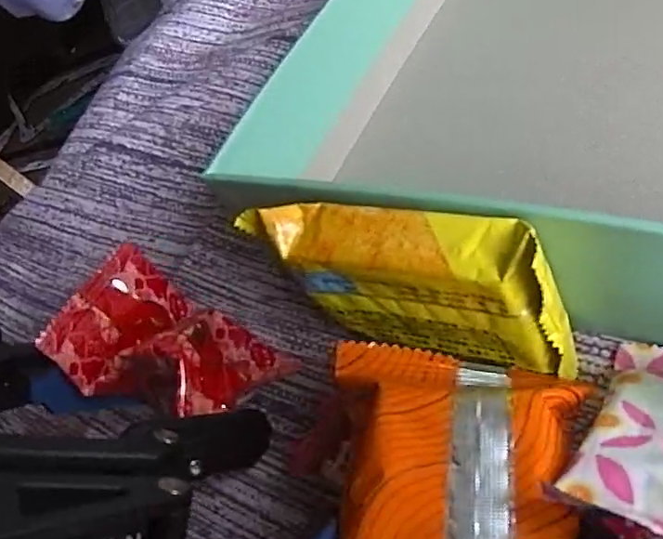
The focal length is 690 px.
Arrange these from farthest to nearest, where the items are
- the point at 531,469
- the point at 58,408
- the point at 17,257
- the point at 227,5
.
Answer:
the point at 227,5 > the point at 17,257 > the point at 58,408 > the point at 531,469

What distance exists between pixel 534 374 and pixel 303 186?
0.084 meters

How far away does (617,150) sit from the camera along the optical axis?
0.229 m

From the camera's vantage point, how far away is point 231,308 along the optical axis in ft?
0.865

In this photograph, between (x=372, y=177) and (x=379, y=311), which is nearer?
(x=379, y=311)

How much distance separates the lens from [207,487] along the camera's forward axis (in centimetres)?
22.2

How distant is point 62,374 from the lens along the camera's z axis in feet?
0.700

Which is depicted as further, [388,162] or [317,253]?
[388,162]

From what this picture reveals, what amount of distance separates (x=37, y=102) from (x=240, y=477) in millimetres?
886

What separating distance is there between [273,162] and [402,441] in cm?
13.6

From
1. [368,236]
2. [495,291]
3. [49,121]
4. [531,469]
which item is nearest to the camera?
[531,469]

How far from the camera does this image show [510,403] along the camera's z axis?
0.144 m

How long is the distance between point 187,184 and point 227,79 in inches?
2.21

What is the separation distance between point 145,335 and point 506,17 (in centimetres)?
21.0

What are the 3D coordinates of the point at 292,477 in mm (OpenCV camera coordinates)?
(-14, 65, 211)

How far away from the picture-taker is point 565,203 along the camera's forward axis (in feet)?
0.737

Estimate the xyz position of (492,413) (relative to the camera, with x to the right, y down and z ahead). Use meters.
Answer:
(0.032, 0.028, 0.132)

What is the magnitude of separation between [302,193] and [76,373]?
0.092 meters

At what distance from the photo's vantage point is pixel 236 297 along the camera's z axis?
26.6 cm

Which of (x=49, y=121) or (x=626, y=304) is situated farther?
(x=49, y=121)

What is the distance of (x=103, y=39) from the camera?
94.0cm

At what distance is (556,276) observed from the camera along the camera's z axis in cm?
17.8

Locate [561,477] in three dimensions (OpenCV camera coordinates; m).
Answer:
(0.046, 0.042, 0.130)
